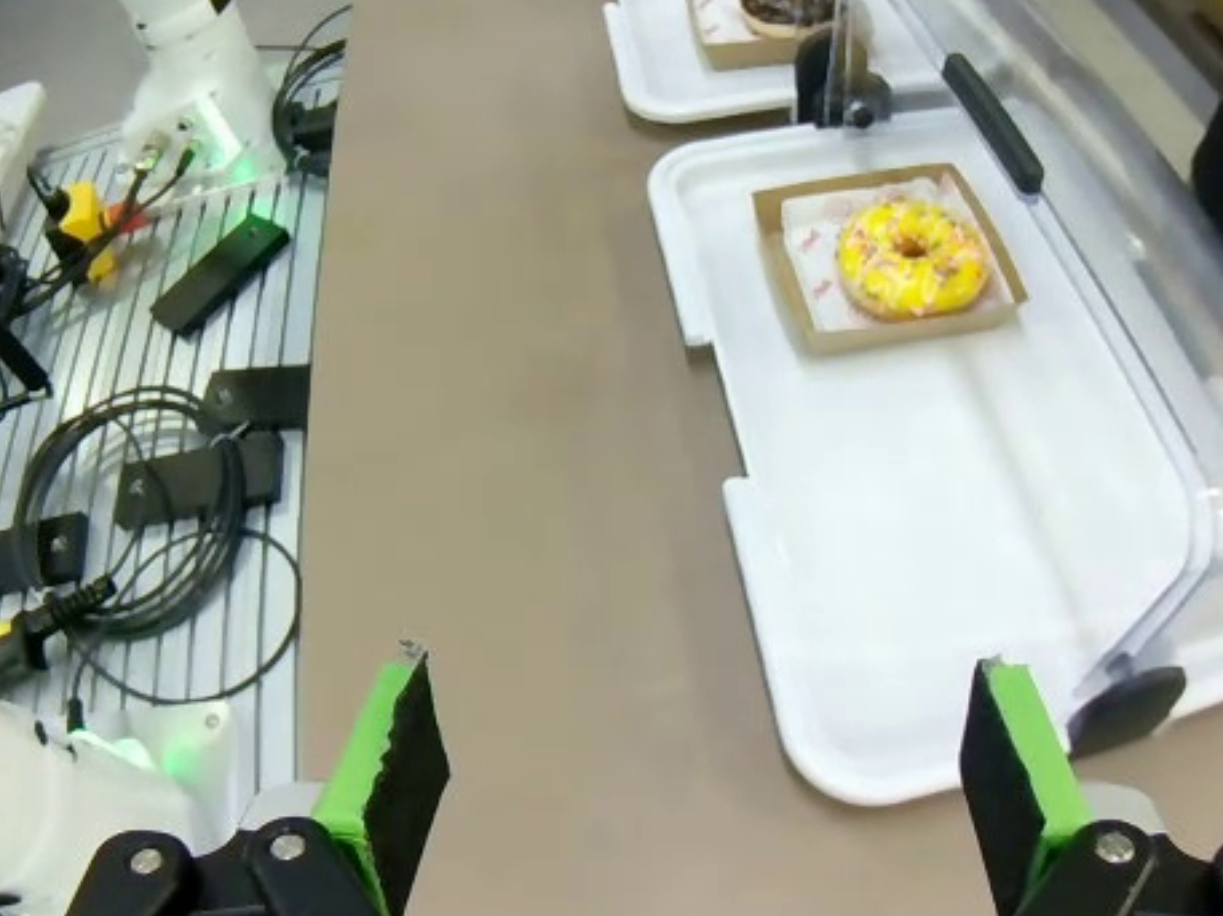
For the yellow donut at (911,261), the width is 3.7 inches.
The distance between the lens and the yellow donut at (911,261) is 22.6 inches.
